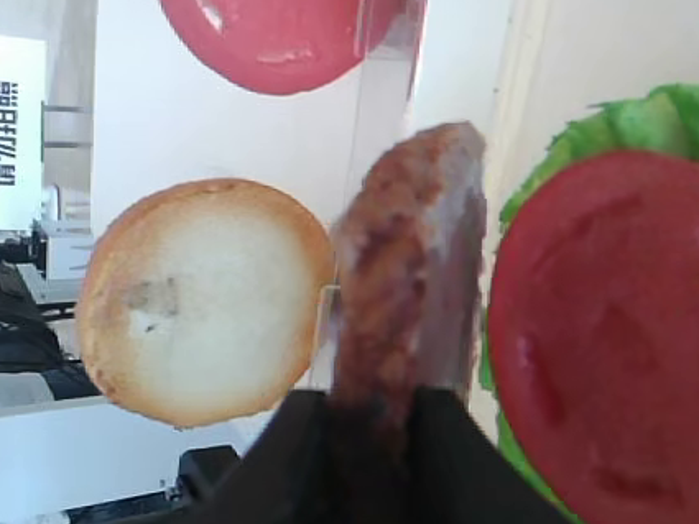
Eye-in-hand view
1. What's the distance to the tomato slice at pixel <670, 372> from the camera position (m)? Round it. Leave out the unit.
0.15
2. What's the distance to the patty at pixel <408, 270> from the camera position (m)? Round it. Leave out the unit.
0.11
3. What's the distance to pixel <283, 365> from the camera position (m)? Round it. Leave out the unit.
0.31
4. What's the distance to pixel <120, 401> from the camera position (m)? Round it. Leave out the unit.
0.28
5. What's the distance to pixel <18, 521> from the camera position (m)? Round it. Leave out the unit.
0.95
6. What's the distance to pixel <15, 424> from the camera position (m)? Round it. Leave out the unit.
0.92
